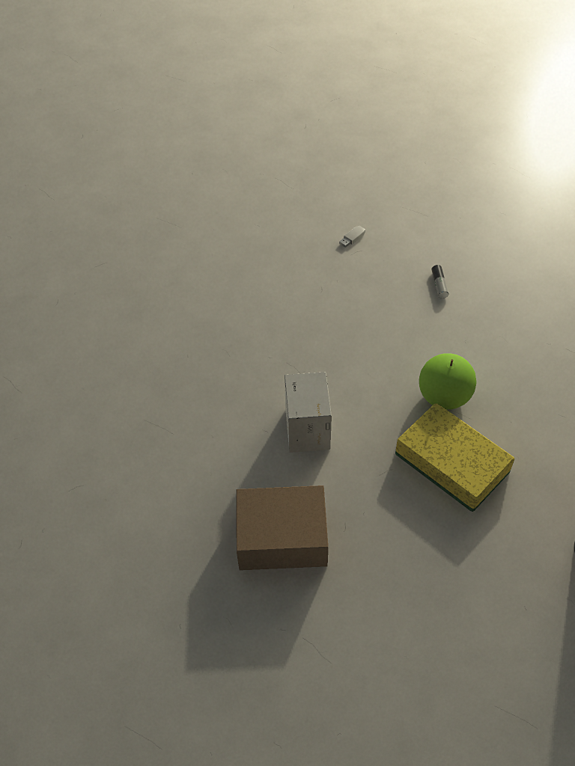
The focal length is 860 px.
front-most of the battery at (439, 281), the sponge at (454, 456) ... the sponge
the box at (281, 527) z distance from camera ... 90 centimeters
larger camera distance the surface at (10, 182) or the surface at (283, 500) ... the surface at (10, 182)
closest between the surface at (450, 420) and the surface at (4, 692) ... the surface at (4, 692)
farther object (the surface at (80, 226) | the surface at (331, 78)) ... the surface at (331, 78)
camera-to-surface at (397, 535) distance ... 94 centimeters
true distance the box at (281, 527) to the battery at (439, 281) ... 44 centimeters
